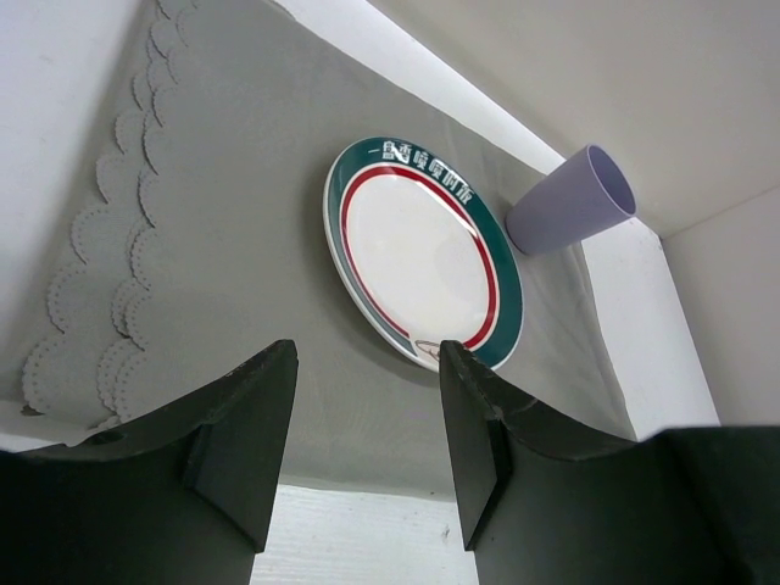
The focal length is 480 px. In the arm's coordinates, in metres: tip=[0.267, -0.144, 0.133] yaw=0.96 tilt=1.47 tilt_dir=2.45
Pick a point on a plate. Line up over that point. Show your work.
Plate: pixel (421, 250)
Spot straight below the gripper: (233, 436)
Offset right in the picture ≈ 0.124 m
Offset up in the picture ≈ 0.168 m
Picture right, in the arm's axes = (cos(yaw), sin(yaw)) = (cos(0.96), sin(0.96)) = (0.574, 0.819)
Picture up, in the arm's axes = (-sin(yaw), cos(yaw)) = (-0.819, 0.574)
Move = offset right × picture right + offset up × picture up = 0.124 × (0.574, 0.819) + 0.168 × (-0.819, 0.574) = (-0.066, 0.198) m
Goal = tip + move = (0.267, -0.144) + (-0.066, 0.198) = (0.201, 0.054) m
Length of the move = √((-0.066)² + 0.198²) = 0.209 m
Lined up before moving (within 0.02 m)? 0.209 ≥ 0.02, so no
